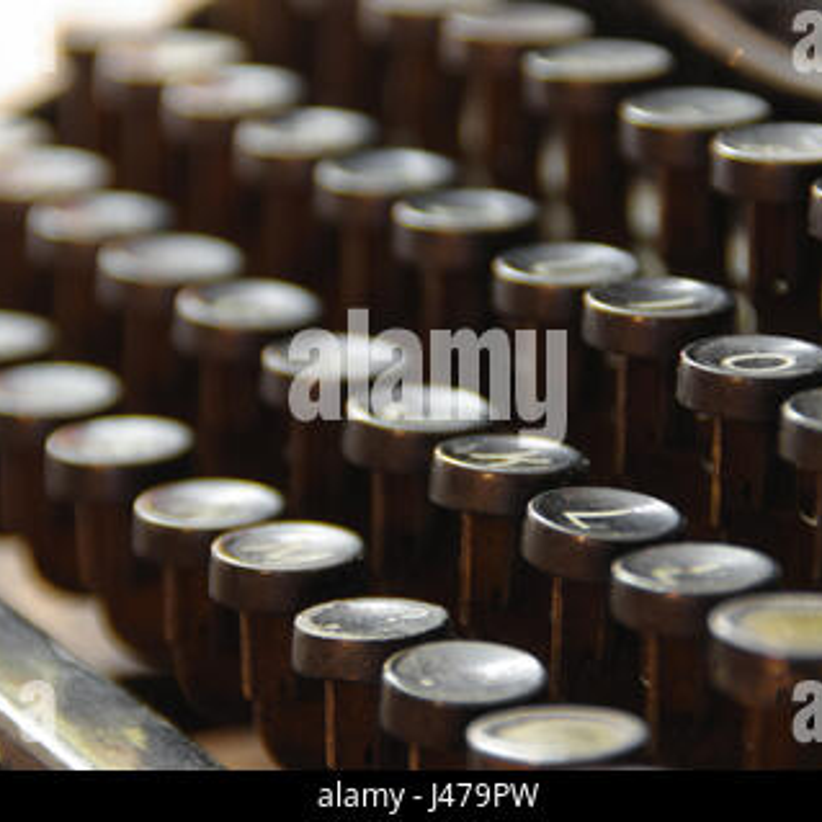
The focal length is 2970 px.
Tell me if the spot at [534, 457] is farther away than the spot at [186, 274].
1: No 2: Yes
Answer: 1
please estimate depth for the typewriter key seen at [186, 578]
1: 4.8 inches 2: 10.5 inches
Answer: 2
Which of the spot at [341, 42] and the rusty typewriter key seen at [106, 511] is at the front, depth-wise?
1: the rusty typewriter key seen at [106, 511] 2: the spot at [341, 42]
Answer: 1
